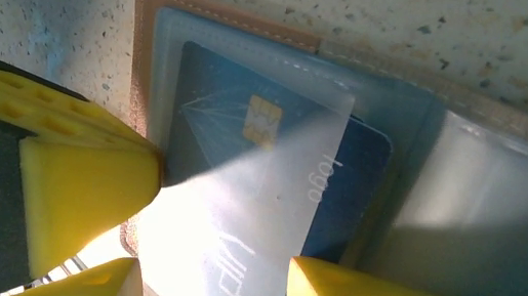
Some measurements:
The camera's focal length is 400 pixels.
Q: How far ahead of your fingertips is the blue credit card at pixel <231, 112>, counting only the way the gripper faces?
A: 21 mm
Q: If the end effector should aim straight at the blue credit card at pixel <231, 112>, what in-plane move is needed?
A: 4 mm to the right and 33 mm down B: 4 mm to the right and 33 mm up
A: B: 4 mm to the right and 33 mm up
